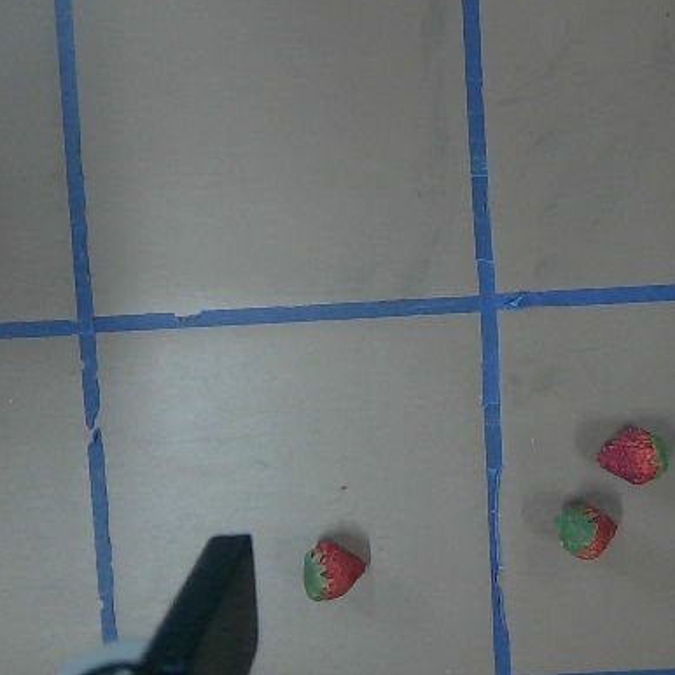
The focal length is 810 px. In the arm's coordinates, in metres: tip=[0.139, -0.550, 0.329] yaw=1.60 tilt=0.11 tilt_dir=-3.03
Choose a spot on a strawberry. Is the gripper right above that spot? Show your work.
Strawberry: at (333, 570)
Spot straight below the gripper: (466, 358)
Error right in the picture ≈ -0.082 m
Error up in the picture ≈ -0.121 m
Picture right, in the arm's axes = (cos(yaw), sin(yaw)) = (cos(1.60), sin(1.60)) = (-0.029, 1.000)
Picture up, in the arm's axes = (-sin(yaw), cos(yaw)) = (-1.000, -0.029)
Move = error right × picture right + error up × picture up = -0.082 × (-0.029, 1.000) + (-0.121) × (-1.000, -0.029) = (0.123, -0.078) m
Goal = tip + move = (0.139, -0.550) + (0.123, -0.078) = (0.262, -0.628) m
Distance to move = √(0.123² + (-0.078)²) = 0.146 m
Lined up (within 0.02 m)? 0.146 ≥ 0.02, so no
